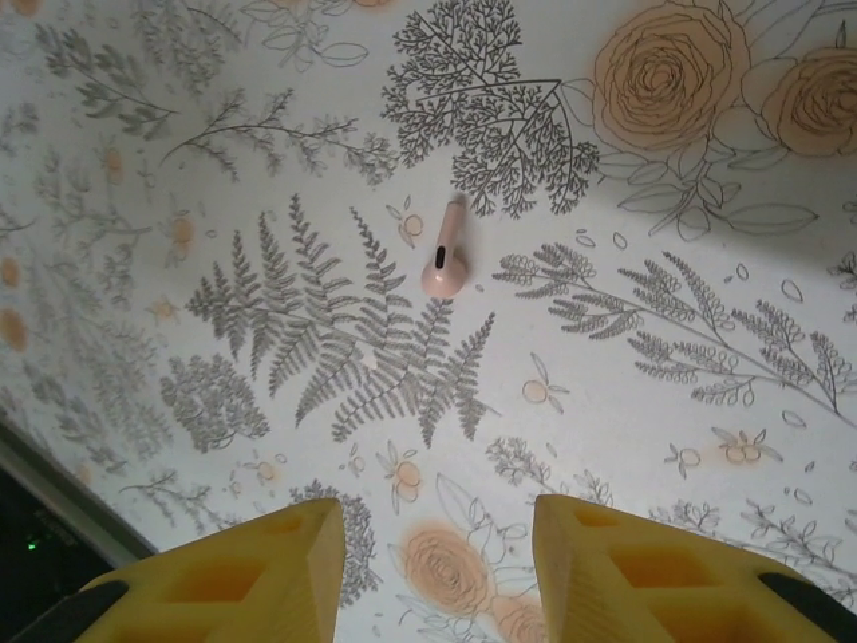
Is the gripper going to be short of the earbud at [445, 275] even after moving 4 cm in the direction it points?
Yes.

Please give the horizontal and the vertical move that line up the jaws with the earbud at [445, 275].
0.4 cm to the right; 1.0 cm up.

